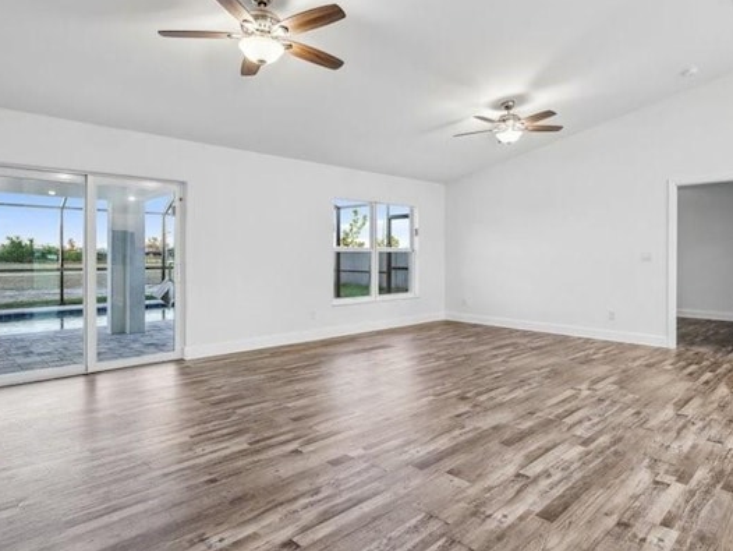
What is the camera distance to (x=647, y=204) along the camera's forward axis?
237 inches

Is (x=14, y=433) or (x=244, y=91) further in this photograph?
(x=244, y=91)

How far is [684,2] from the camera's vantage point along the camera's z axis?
3783 mm

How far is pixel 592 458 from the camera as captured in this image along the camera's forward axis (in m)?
2.77

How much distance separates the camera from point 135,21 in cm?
324

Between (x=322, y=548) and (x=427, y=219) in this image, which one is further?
(x=427, y=219)

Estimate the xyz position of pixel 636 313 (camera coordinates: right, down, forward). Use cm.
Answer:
(368, 51, 614)

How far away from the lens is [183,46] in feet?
11.9

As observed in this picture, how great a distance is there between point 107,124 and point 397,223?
182 inches

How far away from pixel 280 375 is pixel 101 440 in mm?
1814

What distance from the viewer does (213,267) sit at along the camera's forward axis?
562 centimetres

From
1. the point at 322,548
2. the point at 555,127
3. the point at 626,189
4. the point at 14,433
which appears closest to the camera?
the point at 322,548

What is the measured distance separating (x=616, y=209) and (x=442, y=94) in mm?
3211

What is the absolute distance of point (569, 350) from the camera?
5742 mm

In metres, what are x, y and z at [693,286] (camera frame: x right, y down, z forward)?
(6.17, 0.21, 8.44)

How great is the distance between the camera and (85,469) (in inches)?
108

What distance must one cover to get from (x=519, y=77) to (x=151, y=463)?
4.66 m

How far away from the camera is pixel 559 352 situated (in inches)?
223

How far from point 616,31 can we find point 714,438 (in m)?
3.48

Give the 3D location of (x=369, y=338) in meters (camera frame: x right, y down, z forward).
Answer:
(0.06, 0.92, 6.79)

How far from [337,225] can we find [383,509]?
5.33m

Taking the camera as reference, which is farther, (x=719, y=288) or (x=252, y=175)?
(x=719, y=288)

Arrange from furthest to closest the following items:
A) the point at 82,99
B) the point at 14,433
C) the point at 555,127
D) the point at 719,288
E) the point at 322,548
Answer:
the point at 719,288
the point at 555,127
the point at 82,99
the point at 14,433
the point at 322,548
